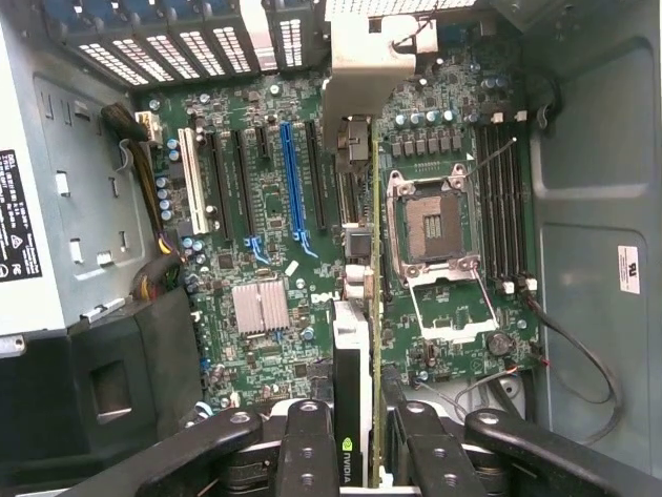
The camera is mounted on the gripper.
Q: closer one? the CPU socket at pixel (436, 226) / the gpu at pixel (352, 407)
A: The gpu
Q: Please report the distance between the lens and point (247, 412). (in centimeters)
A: 10.1 cm
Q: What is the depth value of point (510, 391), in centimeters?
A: 40.0 cm
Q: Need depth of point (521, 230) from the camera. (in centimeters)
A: 36.5 cm
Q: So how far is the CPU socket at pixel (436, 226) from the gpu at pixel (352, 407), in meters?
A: 0.263 m
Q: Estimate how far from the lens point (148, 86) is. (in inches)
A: 13.1 in
